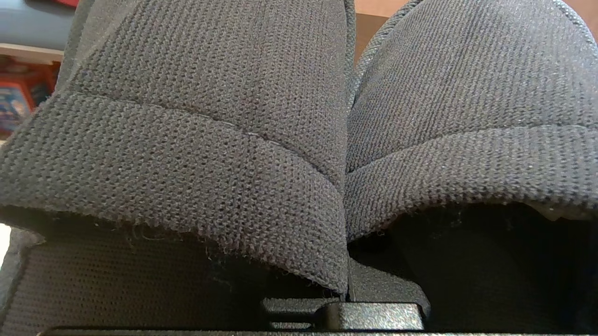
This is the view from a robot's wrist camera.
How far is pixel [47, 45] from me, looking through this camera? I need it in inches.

Approximately 28.4in

